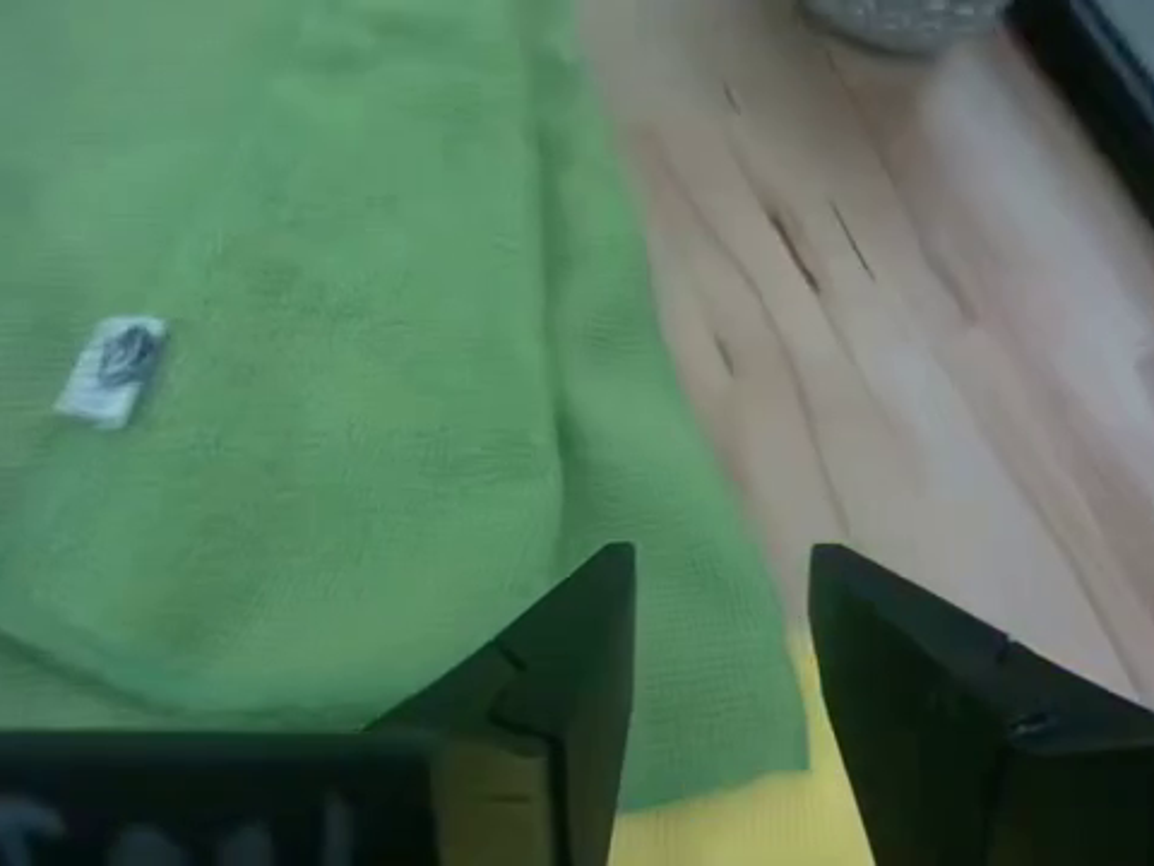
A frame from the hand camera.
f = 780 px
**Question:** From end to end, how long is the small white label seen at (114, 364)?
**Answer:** The physical length of the small white label seen at (114, 364) comes to roughly 2.2 cm.

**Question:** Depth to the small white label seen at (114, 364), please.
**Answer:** The estimated depth of the small white label seen at (114, 364) from the camera is 15.1 cm.

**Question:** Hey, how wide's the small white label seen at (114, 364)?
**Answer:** The small white label seen at (114, 364) measures 1.4 cm across.

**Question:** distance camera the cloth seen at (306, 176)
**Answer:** Relative to the camera, the cloth seen at (306, 176) sits at a depth of 18.3 cm.

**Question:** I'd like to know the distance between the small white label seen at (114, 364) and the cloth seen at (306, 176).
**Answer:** The vector from the small white label seen at (114, 364) to the cloth seen at (306, 176) has a length of 6.2 cm.

